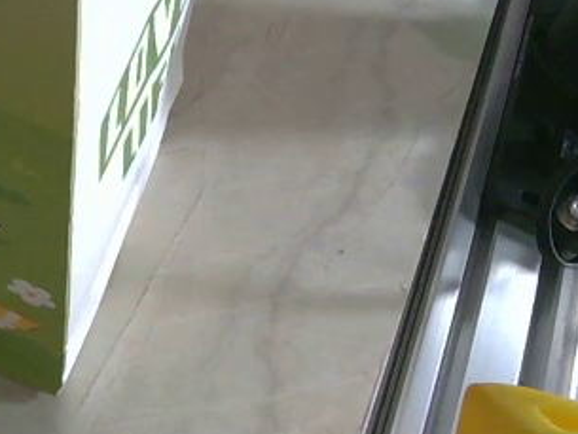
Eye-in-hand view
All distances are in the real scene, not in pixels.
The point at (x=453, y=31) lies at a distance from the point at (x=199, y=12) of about 130 millimeters.
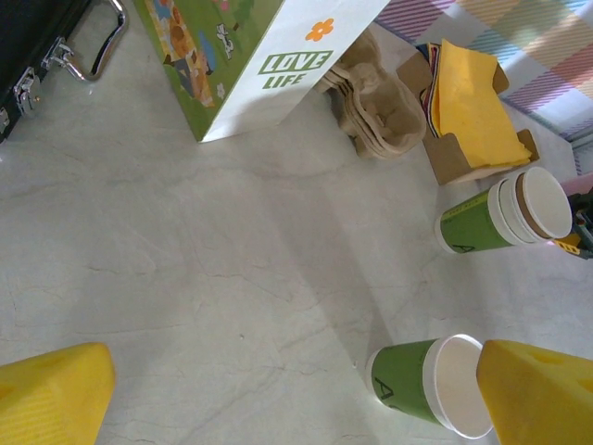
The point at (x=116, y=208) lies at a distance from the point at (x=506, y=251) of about 583 millimeters.
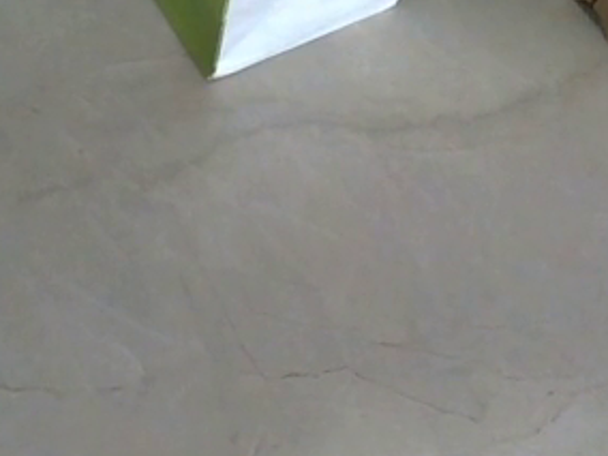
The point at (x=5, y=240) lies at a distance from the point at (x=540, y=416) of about 236 millimeters.
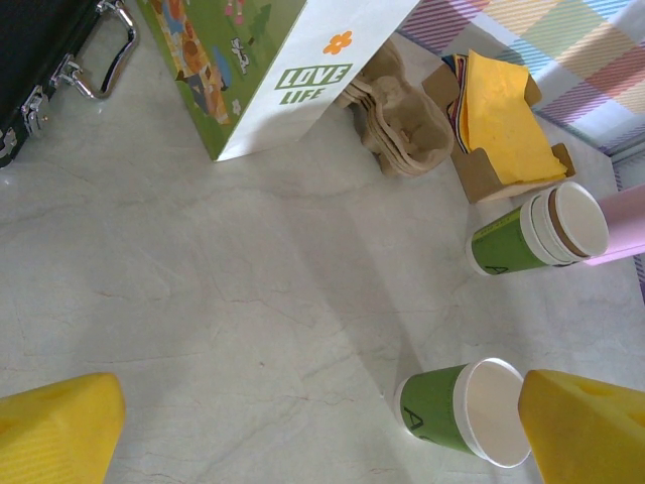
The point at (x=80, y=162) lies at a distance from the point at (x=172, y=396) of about 216 millimeters.
